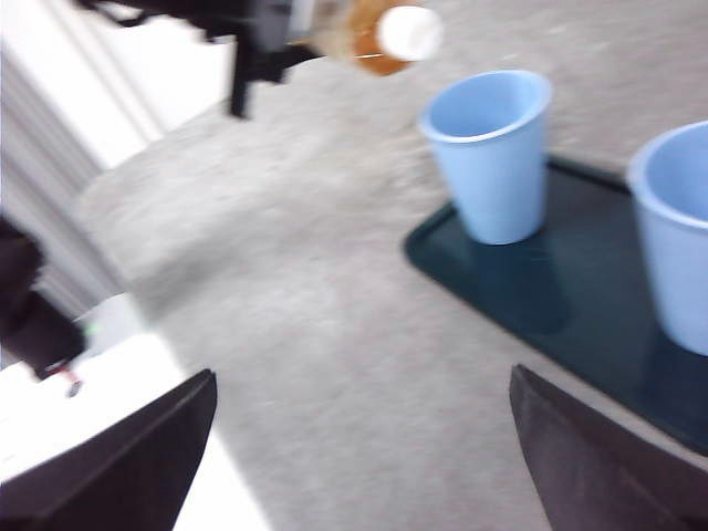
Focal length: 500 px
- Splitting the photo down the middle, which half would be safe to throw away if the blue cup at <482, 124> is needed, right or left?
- Left.
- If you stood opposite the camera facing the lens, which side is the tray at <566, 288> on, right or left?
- Left.
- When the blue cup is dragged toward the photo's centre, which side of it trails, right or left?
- Right.
